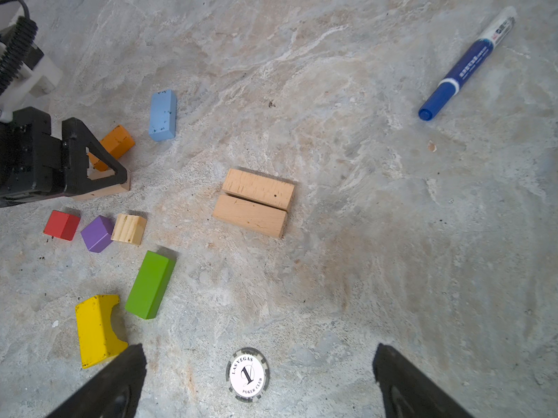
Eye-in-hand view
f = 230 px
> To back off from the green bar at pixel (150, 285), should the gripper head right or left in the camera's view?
right
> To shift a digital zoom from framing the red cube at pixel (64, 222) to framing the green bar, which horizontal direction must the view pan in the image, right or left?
right
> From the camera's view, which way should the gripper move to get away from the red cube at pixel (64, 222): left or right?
right
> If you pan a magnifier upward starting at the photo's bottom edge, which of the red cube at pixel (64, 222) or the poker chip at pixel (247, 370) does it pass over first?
the poker chip
